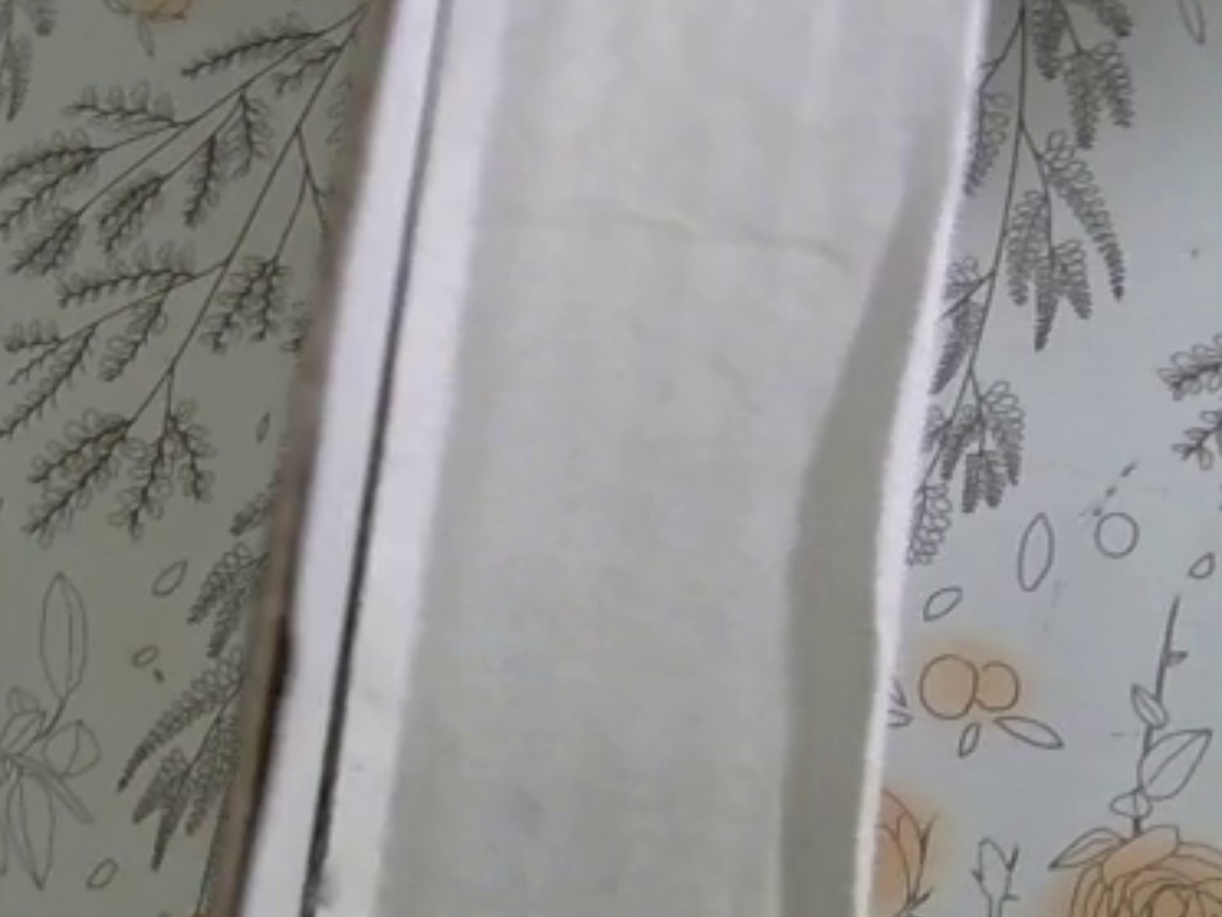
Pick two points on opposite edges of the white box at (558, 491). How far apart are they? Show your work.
Real span ≈ 3.0 cm
Edge pixels: (302, 458), (905, 537)
Span in the image = sqrt((905 - 302)^2 + (537 - 458)^2) = 608 px
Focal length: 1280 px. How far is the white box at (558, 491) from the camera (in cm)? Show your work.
Distance from the camera = focal length * real span / span in the image = 1280 * 3.0 / 608 = 6.3 cm
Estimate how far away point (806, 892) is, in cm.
6.2
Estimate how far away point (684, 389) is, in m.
0.063
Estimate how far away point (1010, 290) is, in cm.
19.4
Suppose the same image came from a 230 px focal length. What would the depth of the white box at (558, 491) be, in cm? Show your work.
Distance from the camera = focal length * real span / span in the image = 230 * 3.0 / 608 = 1.1 cm
